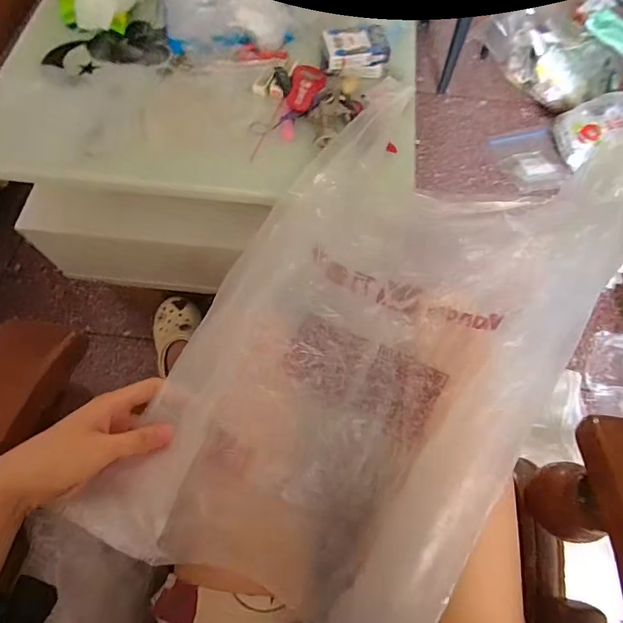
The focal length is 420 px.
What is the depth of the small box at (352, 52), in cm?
59.4
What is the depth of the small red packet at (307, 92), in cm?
57.7
